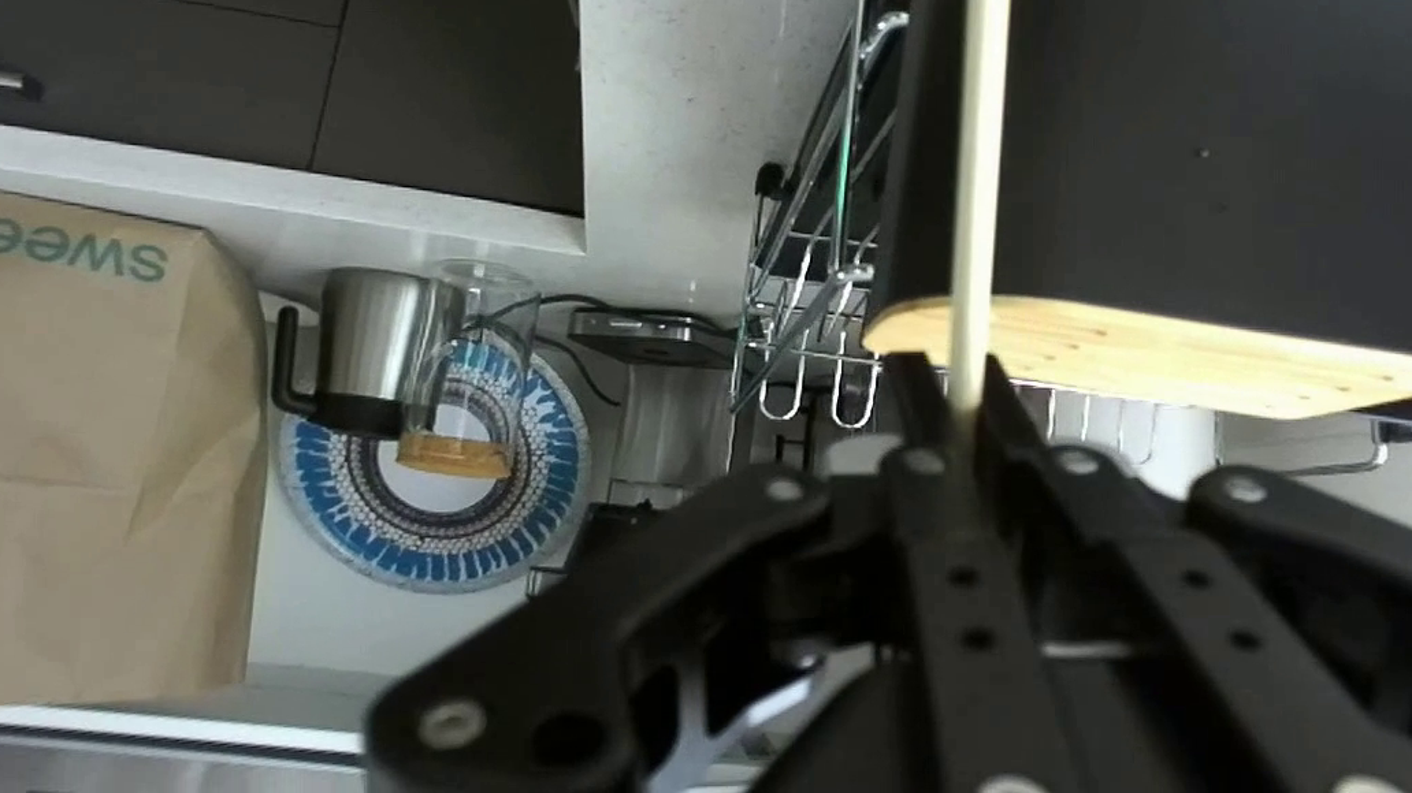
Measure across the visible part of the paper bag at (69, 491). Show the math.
Physical span ≈ 48.0 cm
Edge pixels: (69, 207), (69, 700)
Span in the image = 700 - 207 = 493 px
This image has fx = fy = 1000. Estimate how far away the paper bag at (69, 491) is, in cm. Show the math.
Depth = focal length · physical span / span in the image = 1000 · 48.0 / 493 = 97.4 cm
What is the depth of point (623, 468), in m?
1.353
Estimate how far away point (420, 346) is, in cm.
115.2
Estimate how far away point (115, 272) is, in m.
1.008
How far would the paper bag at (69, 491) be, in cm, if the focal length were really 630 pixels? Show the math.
Depth = focal length · physical span / span in the image = 630 · 48.0 / 493 = 61.3 cm
